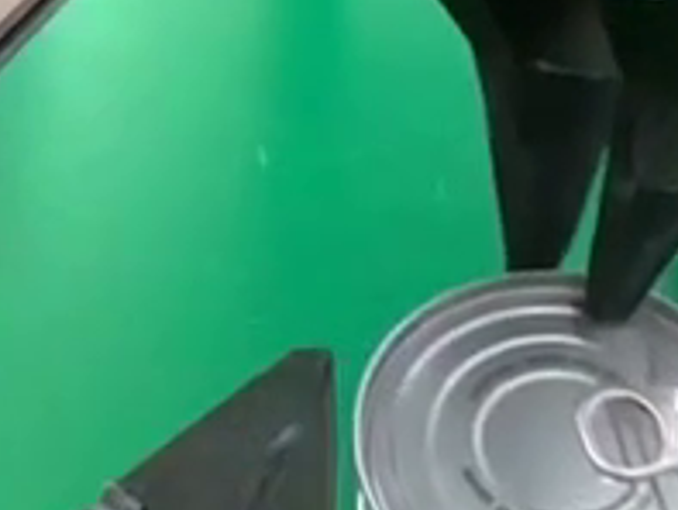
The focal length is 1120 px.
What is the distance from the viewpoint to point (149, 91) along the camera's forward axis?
431mm

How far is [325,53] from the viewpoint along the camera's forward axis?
0.45 m

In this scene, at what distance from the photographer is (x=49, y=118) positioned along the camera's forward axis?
42.2cm

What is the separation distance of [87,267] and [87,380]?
46 mm

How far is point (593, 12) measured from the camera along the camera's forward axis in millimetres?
248

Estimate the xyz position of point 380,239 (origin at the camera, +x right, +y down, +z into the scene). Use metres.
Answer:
(0.014, -0.005, 0.371)

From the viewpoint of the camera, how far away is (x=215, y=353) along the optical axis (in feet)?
1.12

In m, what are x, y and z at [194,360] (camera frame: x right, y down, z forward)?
(-0.042, 0.031, 0.339)

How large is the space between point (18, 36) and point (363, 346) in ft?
0.71

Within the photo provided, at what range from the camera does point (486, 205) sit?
382mm

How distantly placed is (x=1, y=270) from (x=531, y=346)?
0.20 m

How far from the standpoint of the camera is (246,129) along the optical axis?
41.4 centimetres

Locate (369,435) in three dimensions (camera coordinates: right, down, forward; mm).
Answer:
(6, 36, 226)

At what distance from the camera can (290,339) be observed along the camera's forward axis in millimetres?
343

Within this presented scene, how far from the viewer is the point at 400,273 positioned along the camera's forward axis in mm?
361

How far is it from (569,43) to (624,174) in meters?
0.04
